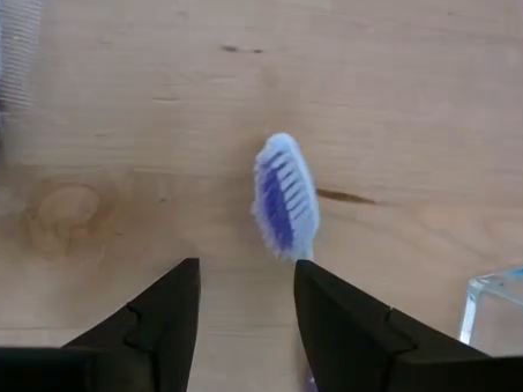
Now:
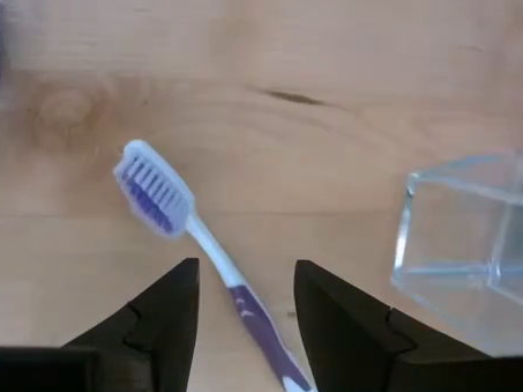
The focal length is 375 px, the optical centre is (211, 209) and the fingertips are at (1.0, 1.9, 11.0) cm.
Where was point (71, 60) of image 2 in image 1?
[77, 155]
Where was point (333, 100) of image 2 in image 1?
[383, 198]
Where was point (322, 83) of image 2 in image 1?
[372, 180]
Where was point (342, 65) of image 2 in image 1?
[396, 160]
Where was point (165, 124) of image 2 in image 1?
[187, 224]
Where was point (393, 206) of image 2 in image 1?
[451, 314]
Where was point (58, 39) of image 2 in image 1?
[63, 132]
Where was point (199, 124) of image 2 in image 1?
[228, 223]
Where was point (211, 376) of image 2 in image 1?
out of view
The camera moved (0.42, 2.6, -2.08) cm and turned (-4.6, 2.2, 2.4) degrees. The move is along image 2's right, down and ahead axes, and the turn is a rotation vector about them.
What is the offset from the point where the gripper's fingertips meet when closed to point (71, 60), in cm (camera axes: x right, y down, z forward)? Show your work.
Match in image 1: (77, 155)
Lens distortion: small
With the camera's turn undone = (77, 155) rotated by (4.6, -2.2, -2.4) degrees = (56, 129)
Disparity in y = 129 - 60 = 69 px
Pixels from centre = 129 - 209 = -80 px
Depth = (focal length * move down - pixels from centre * move ahead) / disparity = (375 * 2.6 - (-80) * (-2.08)) / 69 = (975 - 166.4) / 69 = 808.6 / 69 = 11.7 cm
Right of the camera = (x - centre x) * depth / focal length = (71 - 211) * 11.7 / 375 = -4.4 cm
Down from the camera = (y - centre y) * depth / focal length = (60 - 209) * 11.7 / 375 = -4.6 cm
Offset = (right, down, depth) - fingertips = (-4.4, -4.6, 11.7) - (1.0, 1.9, 11.0) = (-5.4, -6.5, 0.7) cm
Between the fingers? no
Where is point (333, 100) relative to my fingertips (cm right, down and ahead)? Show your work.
Match in image 1: (383, 198)
Lens distortion: small
With the camera's turn undone = (383, 198) rotated by (4.6, -2.2, -2.4) degrees = (366, 161)
Disparity in y = 161 - 100 = 61 px
Pixels from centre = 161 - 209 = -48 px
Depth = (focal length * move down - pixels from centre * move ahead) / disparity = (375 * 2.6 - (-48) * (-2.08)) / 61 = (975 - 99.84) / 61 = 875.16 / 61 = 14.3 cm
Right of the camera = (x - centre x) * depth / focal length = (333 - 211) * 14.3 / 375 = 4.7 cm
Down from the camera = (y - centre y) * depth / focal length = (100 - 209) * 14.3 / 375 = -4.2 cm
Offset = (right, down, depth) - fingertips = (4.7, -4.2, 14.3) - (1.0, 1.9, 11.0) = (3.7, -6.1, 3.3) cm
Between the fingers? no
